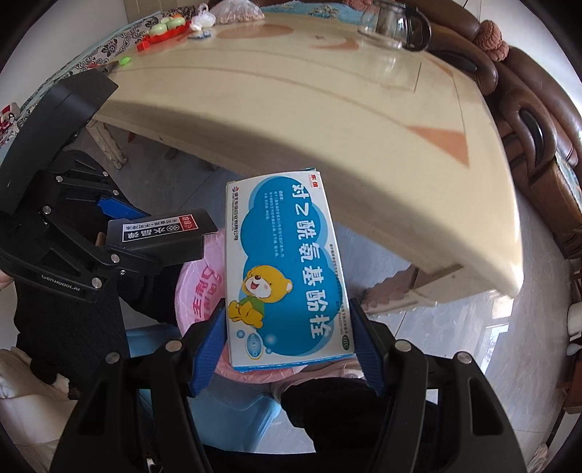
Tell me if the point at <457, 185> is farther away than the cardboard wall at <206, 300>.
I can't tell, because I don't see any cardboard wall.
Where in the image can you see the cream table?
<327, 108>
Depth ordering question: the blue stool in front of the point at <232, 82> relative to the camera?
no
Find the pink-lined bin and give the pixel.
<196, 291>
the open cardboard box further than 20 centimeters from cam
I don't see the open cardboard box anywhere in the frame.
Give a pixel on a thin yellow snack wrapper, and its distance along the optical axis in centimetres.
I don't see any thin yellow snack wrapper in this image.
